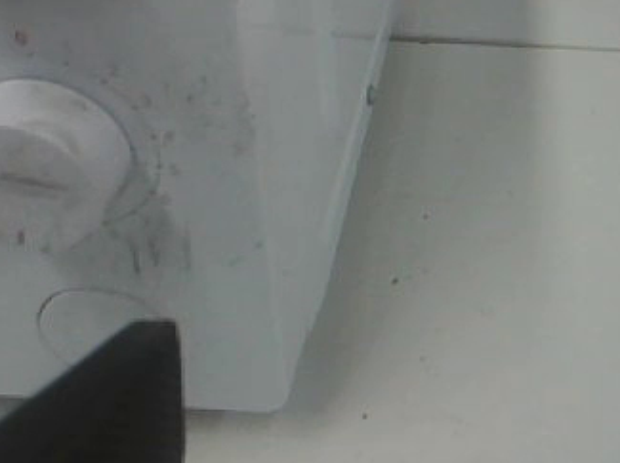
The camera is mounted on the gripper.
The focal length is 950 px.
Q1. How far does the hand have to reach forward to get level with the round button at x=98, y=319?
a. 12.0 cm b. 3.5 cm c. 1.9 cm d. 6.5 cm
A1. a

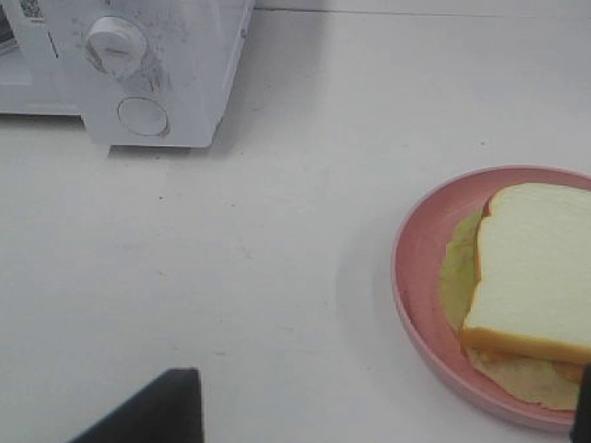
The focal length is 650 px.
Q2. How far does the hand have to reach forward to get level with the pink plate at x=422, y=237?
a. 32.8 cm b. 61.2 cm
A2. a

